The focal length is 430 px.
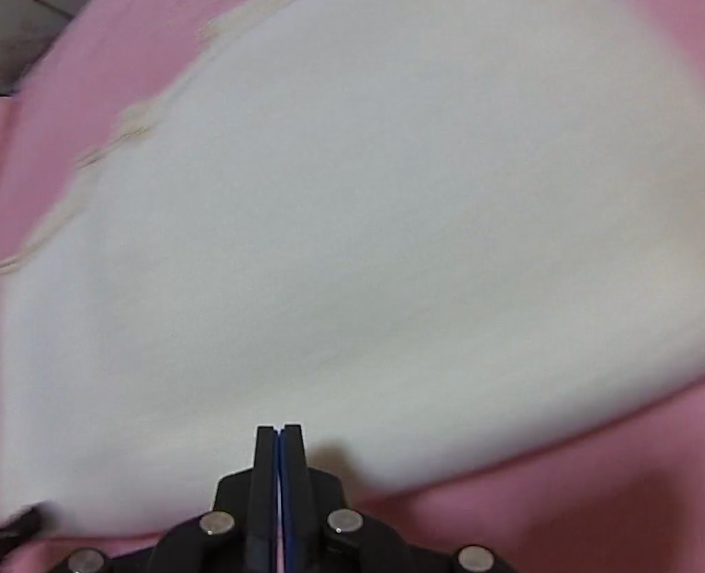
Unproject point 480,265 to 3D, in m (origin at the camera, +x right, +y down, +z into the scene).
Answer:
(0.046, -0.008, 0.146)

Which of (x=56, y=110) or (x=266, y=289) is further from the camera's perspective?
(x=56, y=110)

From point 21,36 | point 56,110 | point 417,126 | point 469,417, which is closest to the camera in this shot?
point 469,417

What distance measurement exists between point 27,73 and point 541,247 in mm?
2254

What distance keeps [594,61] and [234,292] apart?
200 mm

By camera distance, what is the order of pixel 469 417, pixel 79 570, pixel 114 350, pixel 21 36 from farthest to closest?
pixel 21 36, pixel 114 350, pixel 469 417, pixel 79 570

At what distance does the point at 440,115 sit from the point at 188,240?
15.1 centimetres

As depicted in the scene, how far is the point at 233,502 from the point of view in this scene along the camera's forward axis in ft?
0.281

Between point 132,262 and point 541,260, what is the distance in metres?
0.237

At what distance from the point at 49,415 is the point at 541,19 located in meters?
0.414

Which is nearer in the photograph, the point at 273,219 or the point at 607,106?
the point at 607,106

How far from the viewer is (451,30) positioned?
18.1 centimetres

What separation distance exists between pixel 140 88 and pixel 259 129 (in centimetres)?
31.7

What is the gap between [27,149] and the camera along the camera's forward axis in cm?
70.5

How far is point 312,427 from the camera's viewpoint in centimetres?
15.8

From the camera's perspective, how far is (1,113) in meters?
0.934

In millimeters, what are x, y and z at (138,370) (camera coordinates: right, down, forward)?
(-121, 47, 217)

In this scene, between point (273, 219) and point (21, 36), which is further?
point (21, 36)

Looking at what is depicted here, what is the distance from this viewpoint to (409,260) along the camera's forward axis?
0.160 metres

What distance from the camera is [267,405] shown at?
0.172 m

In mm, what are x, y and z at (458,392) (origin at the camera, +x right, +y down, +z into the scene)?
(36, 34, 136)

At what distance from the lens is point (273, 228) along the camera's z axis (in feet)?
0.652

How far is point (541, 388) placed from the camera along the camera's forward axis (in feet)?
0.413
